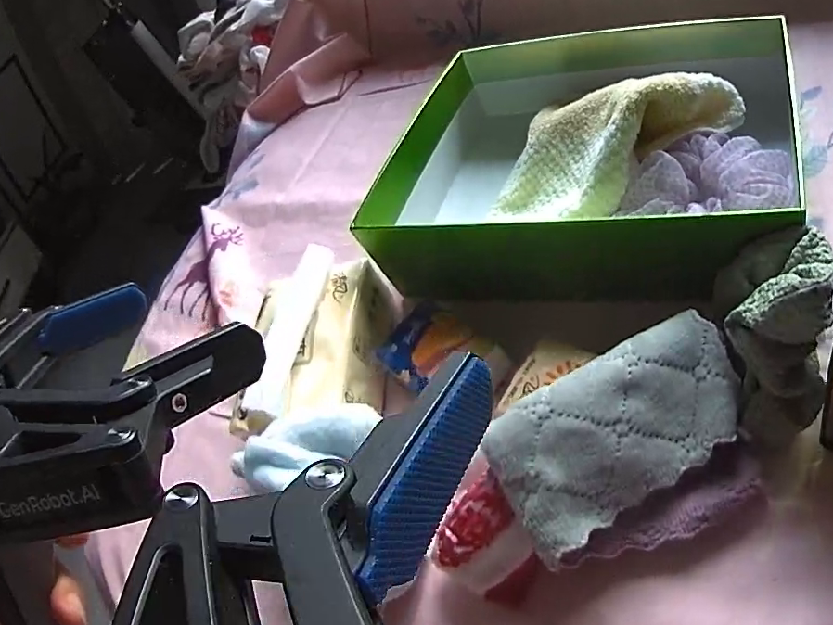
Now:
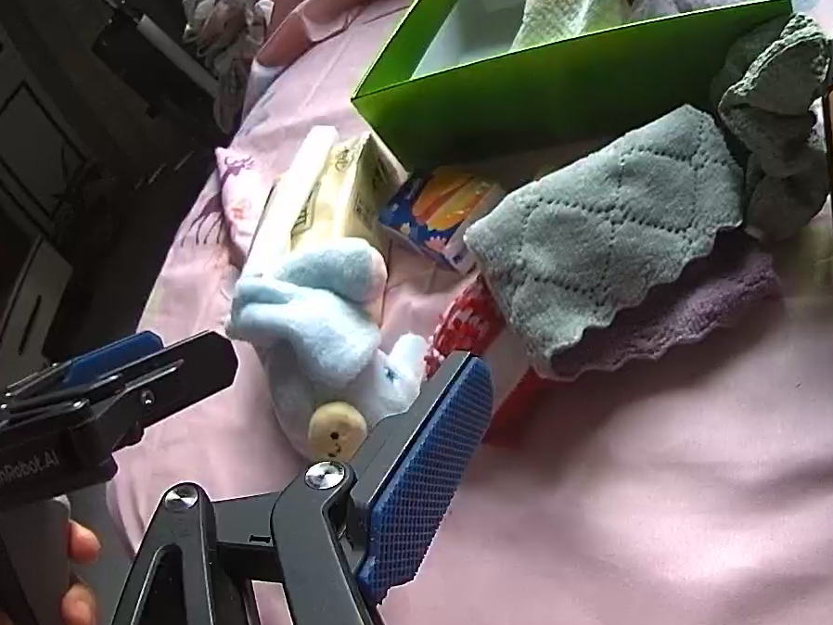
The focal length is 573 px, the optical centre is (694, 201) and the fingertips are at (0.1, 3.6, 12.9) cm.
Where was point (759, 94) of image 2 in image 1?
[765, 325]
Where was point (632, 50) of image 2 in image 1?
[637, 238]
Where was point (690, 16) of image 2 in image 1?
[702, 218]
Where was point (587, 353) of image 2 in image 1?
[590, 548]
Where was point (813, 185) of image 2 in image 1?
[806, 404]
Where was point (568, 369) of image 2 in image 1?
[571, 560]
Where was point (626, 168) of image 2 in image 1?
[633, 381]
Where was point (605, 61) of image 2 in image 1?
[609, 243]
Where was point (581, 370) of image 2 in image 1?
[582, 558]
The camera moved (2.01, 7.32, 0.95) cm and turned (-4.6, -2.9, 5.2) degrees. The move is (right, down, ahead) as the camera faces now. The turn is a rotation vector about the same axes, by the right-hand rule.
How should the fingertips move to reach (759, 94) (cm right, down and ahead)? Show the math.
Match in image 1: (765, 325)
Lens distortion: small
Corrected for the turn = (765, 325) rotated by (4.6, 2.9, -5.2) degrees = (802, 270)
Shift in y = 270 - 94 = 176 px
Pixels from centre = 270 - 201 = 69 px
Depth = (focal length × move down - pixels from centre × move ahead) / shift = (573 × 7.32 - 69 × 0.95) / 176 = (4194.36 - 65.55) / 176 = 4128.81 / 176 = 23.5 cm
Right of the camera = (x - centre x) × depth / focal length = (759 - 694) × 23.5 / 573 = 2.7 cm
Down from the camera = (y - centre y) × depth / focal length = (94 - 201) × 23.5 / 573 = -4.4 cm
From the fingertips = (right, down, depth) - fingertips = (2.7, -4.4, 23.5) - (0.1, 3.6, 12.9) = (2.6, -8.0, 10.6) cm
Is that point where the fingertips would close? no
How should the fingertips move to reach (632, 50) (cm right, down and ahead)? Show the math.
Match in image 1: (637, 238)
Lens distortion: small
Corrected for the turn = (637, 238) rotated by (4.6, 2.9, -5.2) degrees = (668, 196)
Shift in y = 196 - 50 = 146 px
Pixels from centre = 196 - 201 = -5 px
Depth = (focal length × move down - pixels from centre × move ahead) / shift = (573 × 7.32 - (-5) × 0.95) / 146 = (4194.36 - (-4.75)) / 146 = 4199.11 / 146 = 28.8 cm
Right of the camera ≈ -3.2 cm
Down from the camera ≈ -7.8 cm
From the fingertips = (right, down, depth) - fingertips = (-3.2, -7.8, 28.8) - (0.1, 3.6, 12.9) = (-3.3, -11.4, 15.9) cm
Is that point where the fingertips would close? no
